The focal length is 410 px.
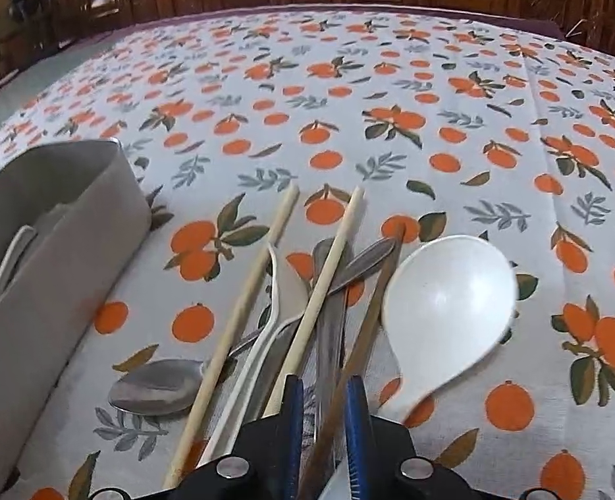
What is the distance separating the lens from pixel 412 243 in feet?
0.653

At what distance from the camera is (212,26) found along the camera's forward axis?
1.947 feet

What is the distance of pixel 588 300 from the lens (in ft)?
0.533

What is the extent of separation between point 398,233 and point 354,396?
0.116 metres

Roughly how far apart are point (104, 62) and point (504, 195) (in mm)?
640

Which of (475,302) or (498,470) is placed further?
(475,302)

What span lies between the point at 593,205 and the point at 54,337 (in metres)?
0.311

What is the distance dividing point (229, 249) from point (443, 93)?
23.3cm

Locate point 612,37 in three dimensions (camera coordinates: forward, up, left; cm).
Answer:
(53.5, 43.0, -57.3)

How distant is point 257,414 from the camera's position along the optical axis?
0.145m

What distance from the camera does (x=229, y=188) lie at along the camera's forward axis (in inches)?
9.84

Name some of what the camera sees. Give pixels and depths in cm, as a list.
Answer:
- brown chopstick (373,319): 16.9 cm
- white fork (273,319): 17.3 cm
- metal spoon (159,387): 15.9 cm
- white ladle (448,299): 15.4 cm
- tray (16,334): 14.0 cm

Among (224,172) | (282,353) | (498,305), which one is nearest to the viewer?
(498,305)

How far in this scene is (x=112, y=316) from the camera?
0.190 meters

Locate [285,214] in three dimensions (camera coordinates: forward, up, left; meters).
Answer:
(0.226, 0.020, 0.012)

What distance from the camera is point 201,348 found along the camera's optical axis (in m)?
0.171

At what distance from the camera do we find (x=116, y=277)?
206 mm
